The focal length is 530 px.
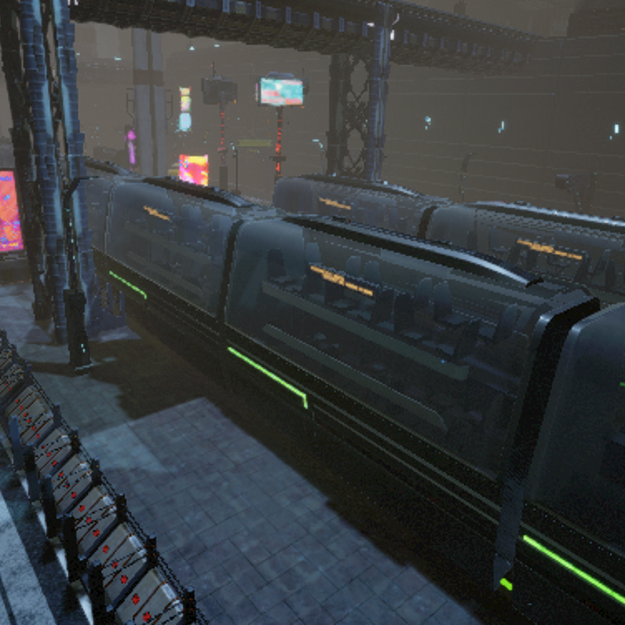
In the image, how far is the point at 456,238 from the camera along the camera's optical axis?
1790 centimetres

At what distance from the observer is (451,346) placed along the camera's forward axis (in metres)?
9.46

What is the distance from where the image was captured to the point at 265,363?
505 inches

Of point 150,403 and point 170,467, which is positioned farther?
point 150,403

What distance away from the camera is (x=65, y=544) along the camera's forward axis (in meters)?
8.71

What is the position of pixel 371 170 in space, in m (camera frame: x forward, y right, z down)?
(24.13, 2.71, -6.61)

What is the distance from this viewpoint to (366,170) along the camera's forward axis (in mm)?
24035

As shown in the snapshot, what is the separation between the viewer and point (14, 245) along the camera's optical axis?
2911cm

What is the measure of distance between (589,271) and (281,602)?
38.3 feet

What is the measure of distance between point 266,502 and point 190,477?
1821mm

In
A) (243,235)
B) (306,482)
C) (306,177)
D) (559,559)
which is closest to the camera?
(559,559)

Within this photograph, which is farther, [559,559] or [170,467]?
[170,467]

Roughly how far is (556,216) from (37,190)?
612 inches

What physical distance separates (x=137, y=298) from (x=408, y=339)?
11.6 metres

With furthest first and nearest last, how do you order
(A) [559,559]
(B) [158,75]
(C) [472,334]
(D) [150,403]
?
(B) [158,75]
(D) [150,403]
(C) [472,334]
(A) [559,559]

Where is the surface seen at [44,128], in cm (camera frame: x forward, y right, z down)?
(1501, -776, -534)

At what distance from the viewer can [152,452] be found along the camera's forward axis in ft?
40.5

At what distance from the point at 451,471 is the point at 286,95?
82.8 feet

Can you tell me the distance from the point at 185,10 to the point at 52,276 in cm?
951

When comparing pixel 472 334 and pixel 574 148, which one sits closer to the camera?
pixel 472 334

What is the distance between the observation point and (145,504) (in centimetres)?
1080

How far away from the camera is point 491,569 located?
9.01 m

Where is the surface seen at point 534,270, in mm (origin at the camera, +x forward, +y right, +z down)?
(14777, 6172, -1224)
